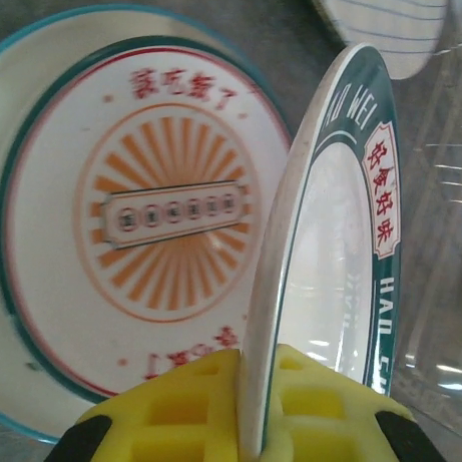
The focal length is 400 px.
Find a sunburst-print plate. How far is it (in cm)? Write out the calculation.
Location: (144, 166)
Opposite edges: (87, 397), (175, 38)
Span in the image = √((175 − 87)² + (397 − 38)²) = 370 px
Real span ≈ 16.8 cm
Distance from the camera = focal length × real span / span in the image = 400 × 16.8 / 370 = 18.2 cm
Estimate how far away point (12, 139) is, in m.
0.156
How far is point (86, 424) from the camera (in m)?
0.061
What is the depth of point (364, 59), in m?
0.113
